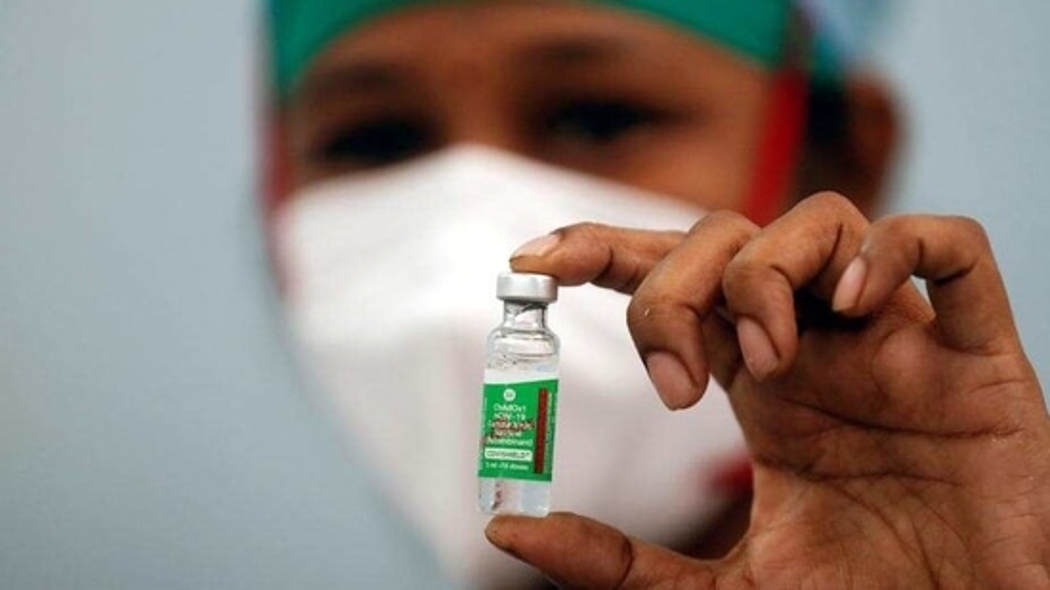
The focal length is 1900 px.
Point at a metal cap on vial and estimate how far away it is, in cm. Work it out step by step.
Pixel: (527, 287)
Endpoints: (497, 285), (556, 291)
Apparent size = sqrt((556 - 497)^2 + (291 - 285)^2) = 59 px
True size: about 1.3 cm
Depth = focal length * true size / apparent size = 1900 * 1.3 / 59 = 41.9 cm
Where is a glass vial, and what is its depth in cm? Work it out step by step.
Pixel: (520, 400)
Endpoints: (512, 512), (527, 273)
Apparent size = sqrt((527 - 512)^2 + (512 - 273)^2) = 239 px
True size: about 5.1 cm
Depth = focal length * true size / apparent size = 1900 * 5.1 / 239 = 40.5 cm
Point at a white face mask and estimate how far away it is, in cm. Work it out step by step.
Pixel: (438, 323)
Endpoints: (308, 189), (693, 529)
Apparent size = sqrt((693 - 308)^2 + (529 - 189)^2) = 514 px
True size: about 14.9 cm
Depth = focal length * true size / apparent size = 1900 * 14.9 / 514 = 55.1 cm
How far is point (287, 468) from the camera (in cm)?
56.0
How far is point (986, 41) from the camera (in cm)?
55.3
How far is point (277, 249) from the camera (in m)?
0.570
